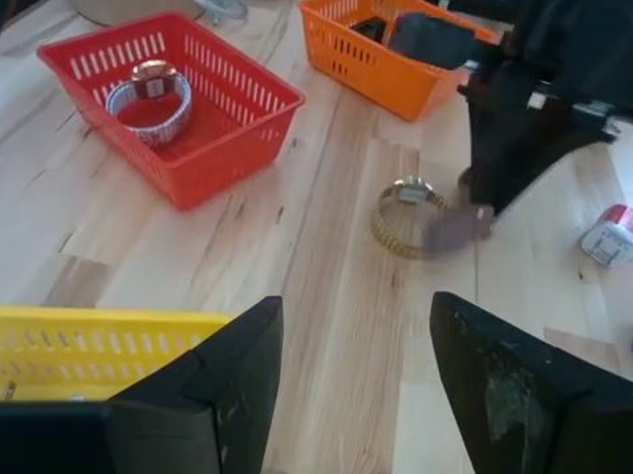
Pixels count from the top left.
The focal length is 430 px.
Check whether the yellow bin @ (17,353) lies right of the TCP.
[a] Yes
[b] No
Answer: [b] No
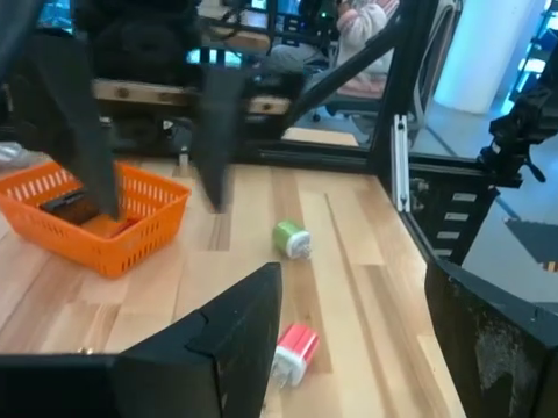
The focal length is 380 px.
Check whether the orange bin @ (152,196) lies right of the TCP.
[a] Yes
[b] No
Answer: [b] No
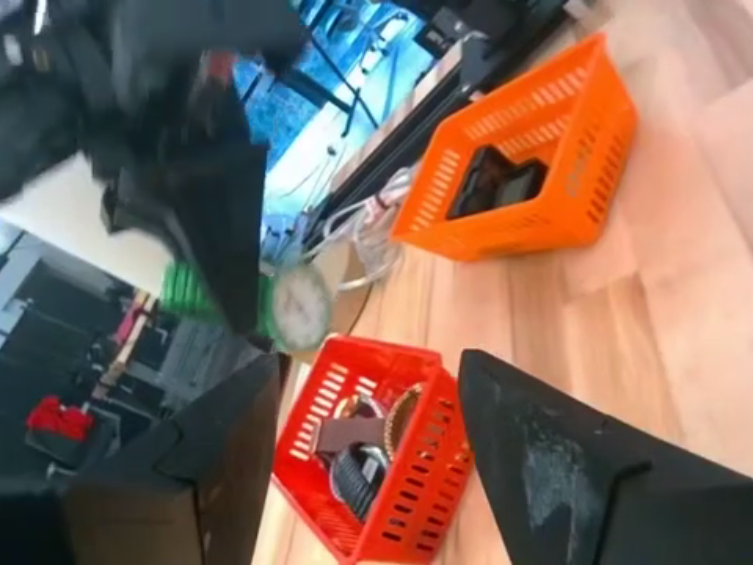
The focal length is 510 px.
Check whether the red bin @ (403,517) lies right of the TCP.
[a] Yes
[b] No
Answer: [a] Yes
